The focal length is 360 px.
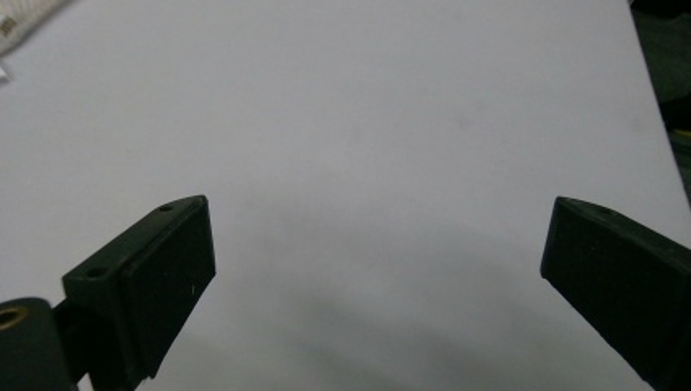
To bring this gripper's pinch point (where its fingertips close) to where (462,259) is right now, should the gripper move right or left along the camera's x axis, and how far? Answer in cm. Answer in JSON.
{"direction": "right", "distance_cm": 3.9}

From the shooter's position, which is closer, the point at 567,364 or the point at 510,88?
the point at 567,364

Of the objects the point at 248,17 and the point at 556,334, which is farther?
the point at 248,17

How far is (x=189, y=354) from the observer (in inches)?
4.78

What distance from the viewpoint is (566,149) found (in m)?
0.179

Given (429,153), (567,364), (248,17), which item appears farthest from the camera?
(248,17)

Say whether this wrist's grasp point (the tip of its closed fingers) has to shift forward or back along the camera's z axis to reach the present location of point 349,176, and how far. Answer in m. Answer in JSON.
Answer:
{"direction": "forward", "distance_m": 0.050}

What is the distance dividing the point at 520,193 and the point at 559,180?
0.072 ft

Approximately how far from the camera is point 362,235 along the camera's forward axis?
14.8 centimetres

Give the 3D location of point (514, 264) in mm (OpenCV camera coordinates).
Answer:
(69, 29, 144)

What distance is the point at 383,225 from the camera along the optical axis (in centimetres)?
15.2

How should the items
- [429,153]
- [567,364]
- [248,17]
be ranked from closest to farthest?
1. [567,364]
2. [429,153]
3. [248,17]

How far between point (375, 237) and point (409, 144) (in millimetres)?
54

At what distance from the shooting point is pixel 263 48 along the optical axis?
0.717ft

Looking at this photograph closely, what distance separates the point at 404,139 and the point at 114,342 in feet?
0.479

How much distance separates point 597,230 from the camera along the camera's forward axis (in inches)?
2.91

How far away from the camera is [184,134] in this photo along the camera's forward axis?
176 mm

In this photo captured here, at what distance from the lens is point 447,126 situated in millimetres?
184

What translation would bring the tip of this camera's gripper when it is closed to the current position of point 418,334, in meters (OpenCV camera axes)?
(0.017, 0.043, 0.014)

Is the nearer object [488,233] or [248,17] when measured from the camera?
[488,233]

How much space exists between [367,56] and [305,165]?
0.300ft

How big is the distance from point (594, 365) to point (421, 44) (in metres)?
0.189

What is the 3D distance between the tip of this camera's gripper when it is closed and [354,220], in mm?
39

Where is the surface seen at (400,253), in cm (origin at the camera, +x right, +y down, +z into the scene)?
(2.3, 2.4, 14.6)

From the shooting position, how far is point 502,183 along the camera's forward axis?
0.547ft

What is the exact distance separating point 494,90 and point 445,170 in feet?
0.234

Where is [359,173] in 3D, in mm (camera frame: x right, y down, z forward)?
(7, -10, 163)
